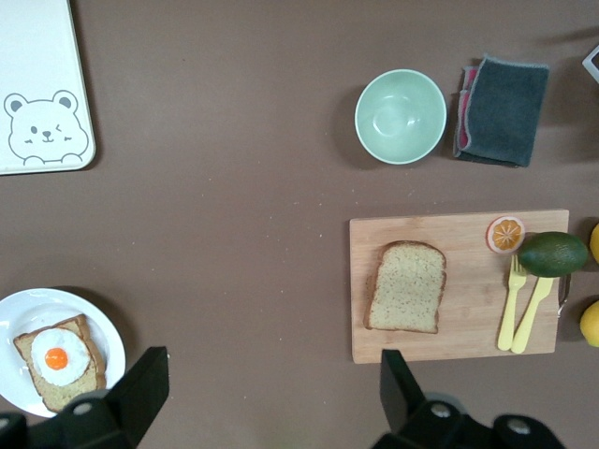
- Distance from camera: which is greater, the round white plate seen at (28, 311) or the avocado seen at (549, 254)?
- The round white plate
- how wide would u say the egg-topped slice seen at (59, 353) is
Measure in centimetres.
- Roughly 8.5 centimetres
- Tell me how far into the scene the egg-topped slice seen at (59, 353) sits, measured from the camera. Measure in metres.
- Roughly 0.557 metres
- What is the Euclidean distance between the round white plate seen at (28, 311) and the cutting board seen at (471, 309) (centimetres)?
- Roughly 69.5 centimetres
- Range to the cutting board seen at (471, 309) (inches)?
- Roughly 22.3 inches
